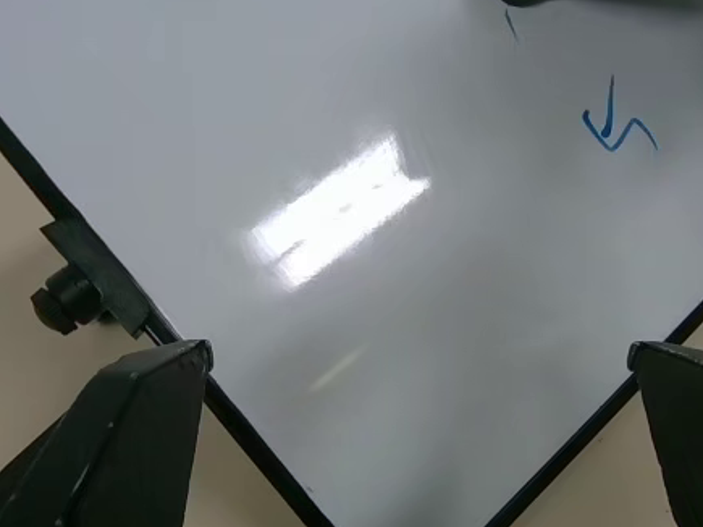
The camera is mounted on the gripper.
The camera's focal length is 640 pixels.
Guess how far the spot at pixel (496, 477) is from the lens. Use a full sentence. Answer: Along the camera's viewing axis, the spot at pixel (496, 477) is 5.9 in out.
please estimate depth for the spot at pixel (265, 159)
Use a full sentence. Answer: The distance between the lens and the spot at pixel (265, 159) is 6.1 in.
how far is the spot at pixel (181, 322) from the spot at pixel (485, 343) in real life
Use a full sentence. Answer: The 3D distance between the spot at pixel (485, 343) and the spot at pixel (181, 322) comes to 2.9 in.
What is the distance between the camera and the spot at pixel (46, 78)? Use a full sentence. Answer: Along the camera's viewing axis, the spot at pixel (46, 78) is 5.7 in out.
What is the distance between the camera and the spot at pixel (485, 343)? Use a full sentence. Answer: Seen from the camera, the spot at pixel (485, 343) lies at a depth of 6.2 in.
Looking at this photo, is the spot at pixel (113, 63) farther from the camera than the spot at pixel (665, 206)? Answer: No
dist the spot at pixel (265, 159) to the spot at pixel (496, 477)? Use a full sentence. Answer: From the spot at pixel (265, 159) to the spot at pixel (496, 477) it is 3.7 in.
